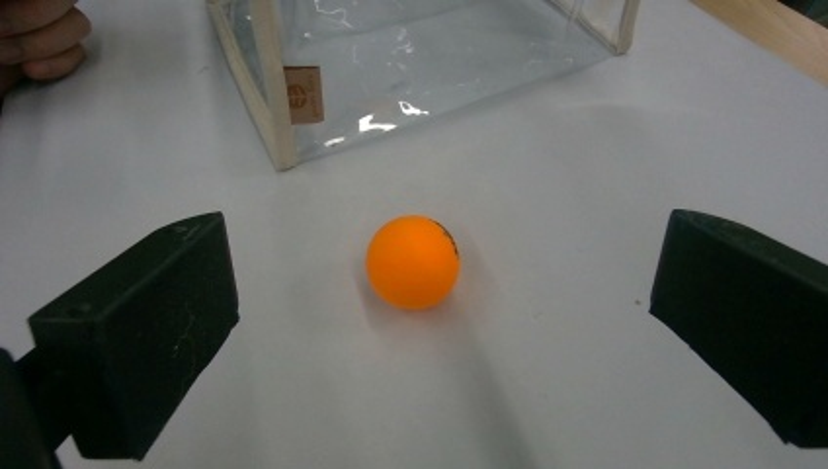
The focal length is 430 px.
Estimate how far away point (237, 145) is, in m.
0.257
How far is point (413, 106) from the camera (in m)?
0.272
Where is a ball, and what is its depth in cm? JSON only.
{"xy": [413, 260], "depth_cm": 16.7}
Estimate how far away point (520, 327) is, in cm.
18.6
